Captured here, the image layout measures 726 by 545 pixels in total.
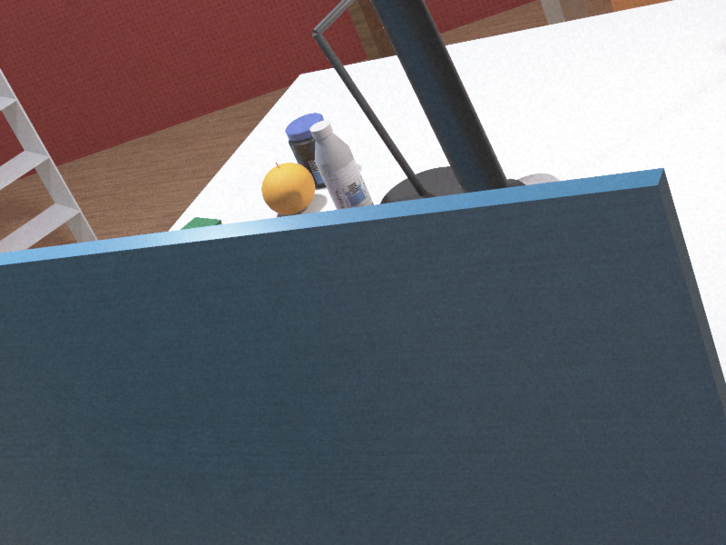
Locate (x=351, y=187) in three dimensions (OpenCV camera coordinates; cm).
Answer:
(-1.6, -12.0, 173.5)

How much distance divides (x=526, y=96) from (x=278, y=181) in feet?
1.362

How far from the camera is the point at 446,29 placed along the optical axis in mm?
4683

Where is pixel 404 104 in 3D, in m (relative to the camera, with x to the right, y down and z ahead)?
(0.070, -0.285, 2.066)

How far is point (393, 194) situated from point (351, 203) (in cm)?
6.3

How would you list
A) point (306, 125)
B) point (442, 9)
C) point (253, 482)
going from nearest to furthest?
point (253, 482) < point (306, 125) < point (442, 9)

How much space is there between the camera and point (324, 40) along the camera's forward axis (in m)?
1.572

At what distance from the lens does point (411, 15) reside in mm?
1156

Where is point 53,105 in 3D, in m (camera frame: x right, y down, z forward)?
(-1.251, -0.672, 4.932)

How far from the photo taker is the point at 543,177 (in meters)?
1.599

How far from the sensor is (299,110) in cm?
222.1

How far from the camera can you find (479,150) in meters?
1.212

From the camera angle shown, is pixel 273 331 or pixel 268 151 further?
pixel 268 151

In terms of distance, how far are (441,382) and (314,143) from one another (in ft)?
3.307

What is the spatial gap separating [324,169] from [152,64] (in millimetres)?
3260

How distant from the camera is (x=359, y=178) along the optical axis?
1.743m

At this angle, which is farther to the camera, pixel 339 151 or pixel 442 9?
pixel 442 9

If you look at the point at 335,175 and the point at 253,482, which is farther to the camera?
the point at 335,175

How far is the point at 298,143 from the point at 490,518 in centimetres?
99.6

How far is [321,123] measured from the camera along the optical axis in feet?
5.628

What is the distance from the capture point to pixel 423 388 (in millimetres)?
917

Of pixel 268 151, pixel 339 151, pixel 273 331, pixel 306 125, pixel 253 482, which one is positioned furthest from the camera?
pixel 268 151

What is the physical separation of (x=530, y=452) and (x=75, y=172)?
4.251m
